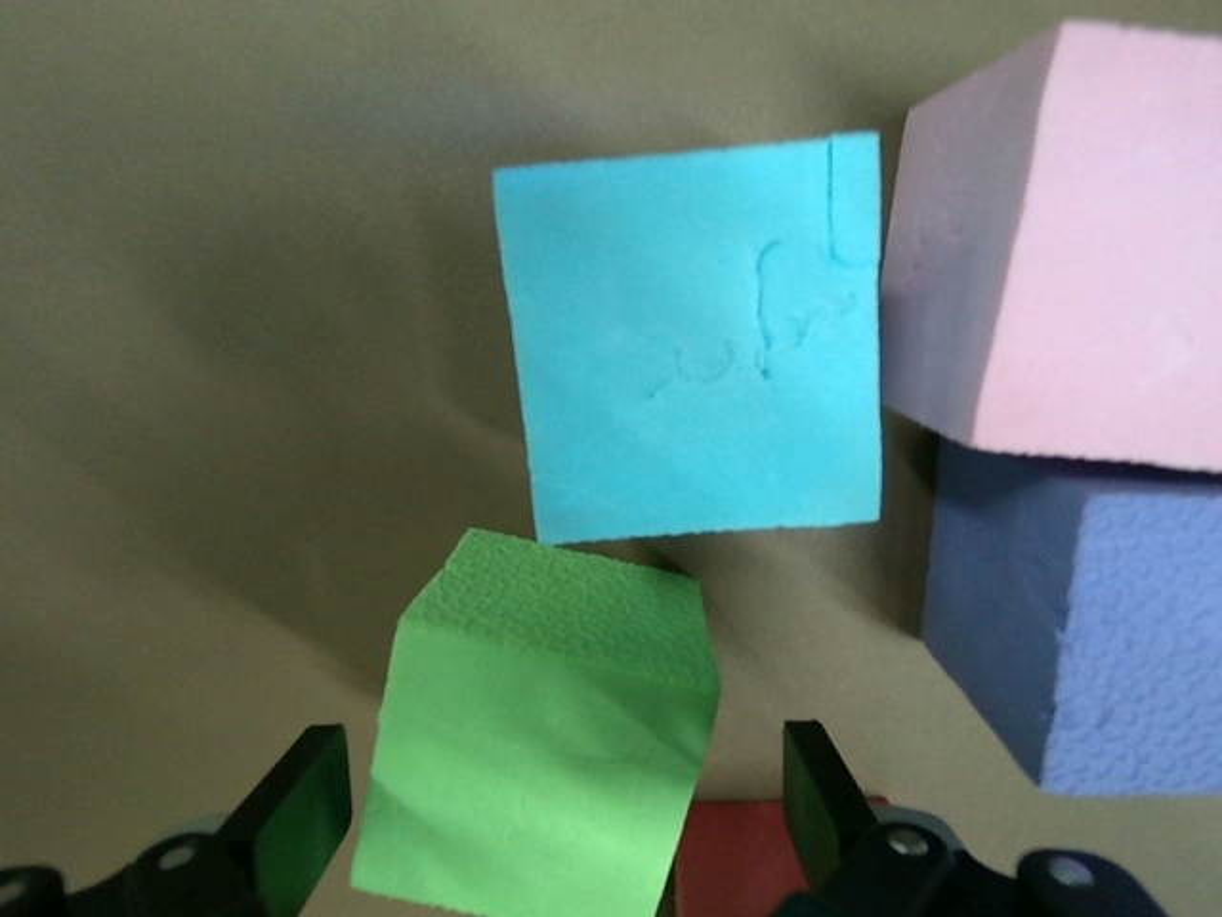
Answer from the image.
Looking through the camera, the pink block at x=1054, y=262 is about 4 inches away.
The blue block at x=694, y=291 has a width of 2 inches.
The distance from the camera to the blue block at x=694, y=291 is 5 inches.
